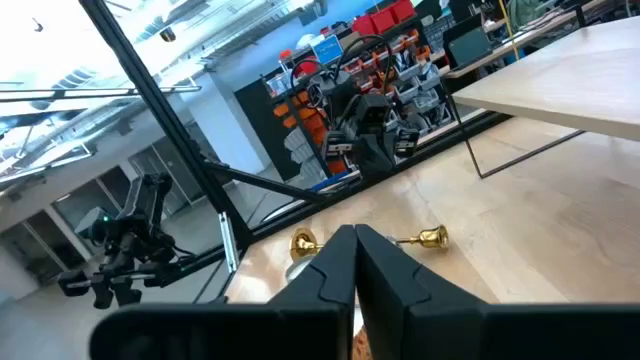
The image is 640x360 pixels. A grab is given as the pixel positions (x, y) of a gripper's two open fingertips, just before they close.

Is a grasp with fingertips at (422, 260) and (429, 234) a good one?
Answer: Yes

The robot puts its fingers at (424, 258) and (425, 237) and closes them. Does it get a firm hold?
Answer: Yes

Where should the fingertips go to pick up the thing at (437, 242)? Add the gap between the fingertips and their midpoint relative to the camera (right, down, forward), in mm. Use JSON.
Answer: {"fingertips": [[398, 249], [458, 239]], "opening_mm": 83, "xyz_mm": [139, 82, 426]}

